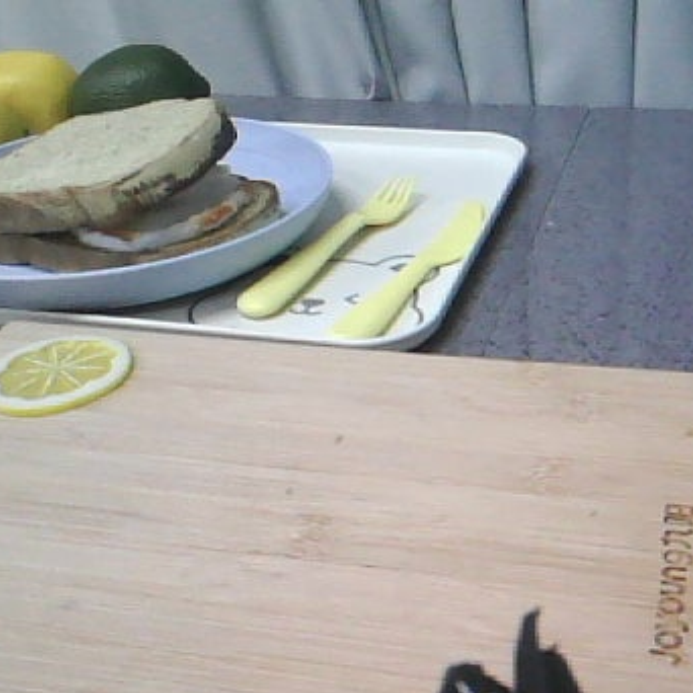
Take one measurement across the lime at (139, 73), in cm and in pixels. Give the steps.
Physical size ≈ 7.3 cm
Edges: (74, 84), (192, 66)
Size in the image = √((192 - 74)² + (84 - 66)²) = 119 px
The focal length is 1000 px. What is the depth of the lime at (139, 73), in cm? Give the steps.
Depth = focal length × physical size / size in the image = 1000 × 7.3 / 119 = 61.3 cm
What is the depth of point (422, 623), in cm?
29.6
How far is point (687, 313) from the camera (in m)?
0.47
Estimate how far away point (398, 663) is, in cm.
28.4
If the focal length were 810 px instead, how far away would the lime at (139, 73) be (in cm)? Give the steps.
Depth = focal length × physical size / size in the image = 810 × 7.3 / 119 = 49.7 cm
